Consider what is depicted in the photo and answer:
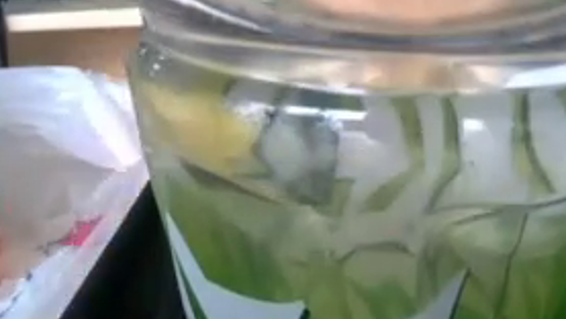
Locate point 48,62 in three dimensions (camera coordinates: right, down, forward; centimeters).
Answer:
(-27.8, -11.7, 83.0)

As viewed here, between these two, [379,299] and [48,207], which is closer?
[379,299]

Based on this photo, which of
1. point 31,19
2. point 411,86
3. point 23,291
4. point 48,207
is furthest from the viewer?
point 31,19

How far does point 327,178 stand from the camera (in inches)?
2.69

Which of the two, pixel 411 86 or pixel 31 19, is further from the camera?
pixel 31 19

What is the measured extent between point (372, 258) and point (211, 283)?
2.0 cm

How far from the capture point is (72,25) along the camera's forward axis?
2.389ft

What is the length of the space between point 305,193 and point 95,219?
1.797 ft

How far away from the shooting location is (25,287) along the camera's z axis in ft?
1.43

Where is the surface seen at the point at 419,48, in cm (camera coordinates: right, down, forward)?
(1.4, -1.1, 6.6)

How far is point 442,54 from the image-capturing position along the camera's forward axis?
66 millimetres

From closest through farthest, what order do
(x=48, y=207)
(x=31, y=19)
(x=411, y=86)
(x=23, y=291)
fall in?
(x=411, y=86), (x=23, y=291), (x=48, y=207), (x=31, y=19)

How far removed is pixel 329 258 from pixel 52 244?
556 millimetres

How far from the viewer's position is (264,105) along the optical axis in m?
0.07

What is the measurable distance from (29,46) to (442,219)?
82.8cm

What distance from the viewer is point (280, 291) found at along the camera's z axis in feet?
0.24

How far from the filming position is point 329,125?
0.07 m

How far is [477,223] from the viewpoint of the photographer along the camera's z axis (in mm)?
70

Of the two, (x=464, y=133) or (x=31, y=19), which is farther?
(x=31, y=19)

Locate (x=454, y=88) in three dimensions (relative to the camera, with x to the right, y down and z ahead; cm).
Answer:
(1.7, -0.7, 6.6)

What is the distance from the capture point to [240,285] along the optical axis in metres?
0.08
